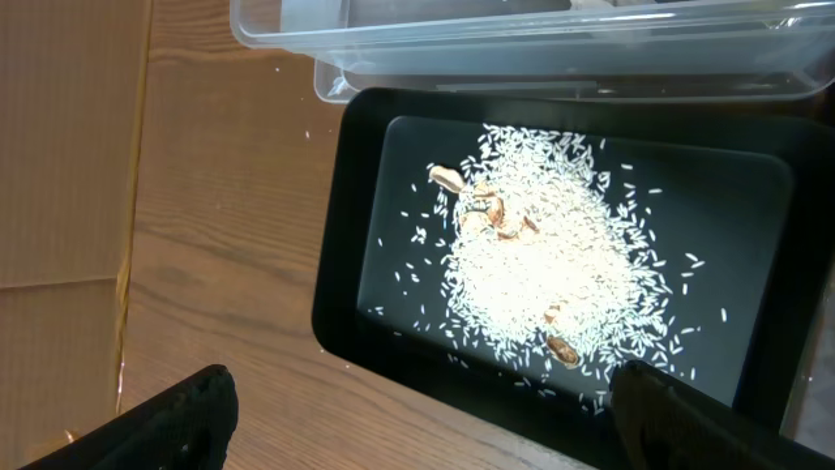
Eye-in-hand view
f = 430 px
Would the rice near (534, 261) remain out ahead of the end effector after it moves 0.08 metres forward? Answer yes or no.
Yes.
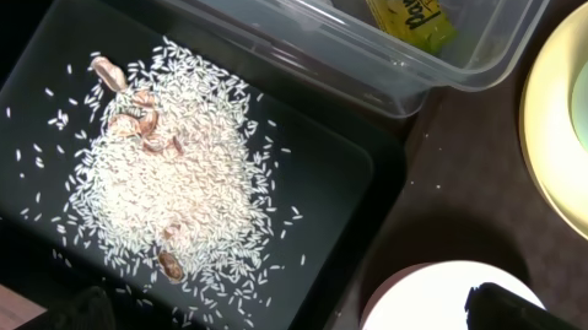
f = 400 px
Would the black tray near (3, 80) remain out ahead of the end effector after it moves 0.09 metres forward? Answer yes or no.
Yes.
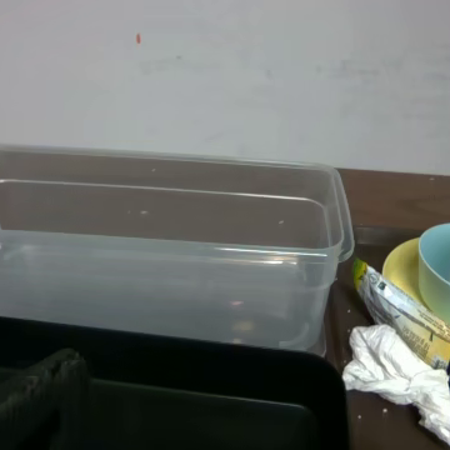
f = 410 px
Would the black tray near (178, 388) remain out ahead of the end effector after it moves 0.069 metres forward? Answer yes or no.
Yes.
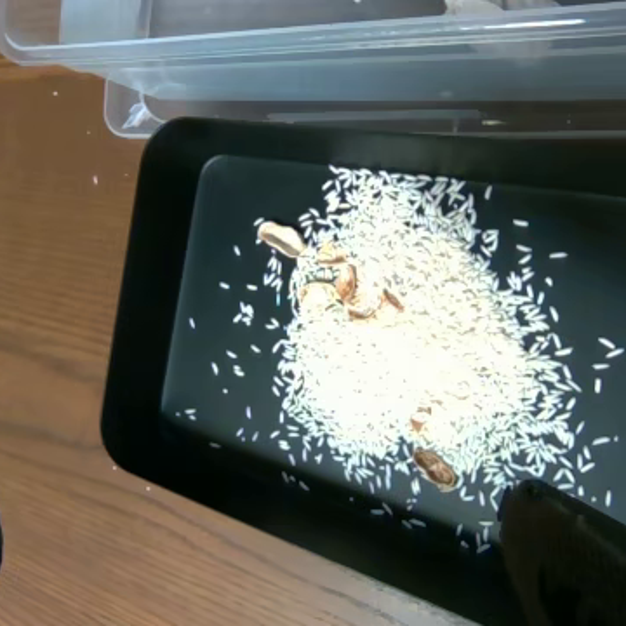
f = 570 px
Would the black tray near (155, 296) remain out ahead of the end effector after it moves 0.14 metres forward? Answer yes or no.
Yes.
